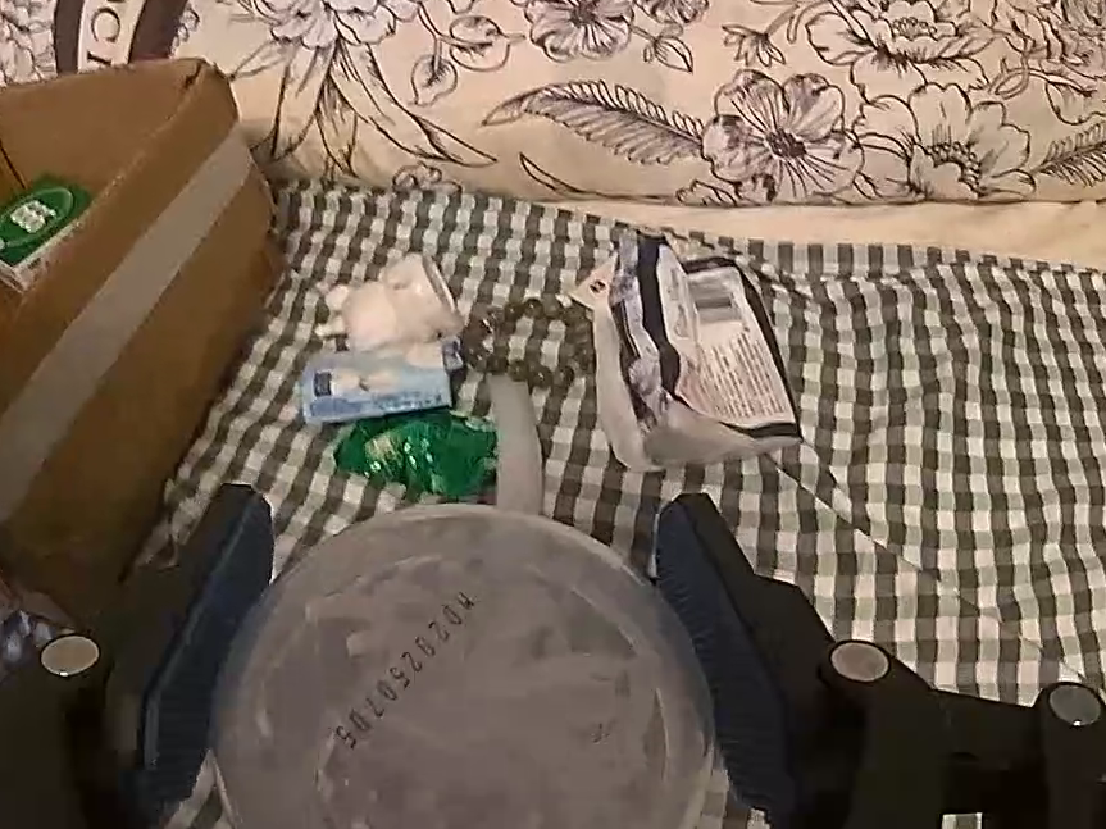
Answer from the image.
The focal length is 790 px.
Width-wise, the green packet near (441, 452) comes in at 0.036m.
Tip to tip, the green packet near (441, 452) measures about 0.071m.
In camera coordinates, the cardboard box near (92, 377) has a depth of 0.306m.
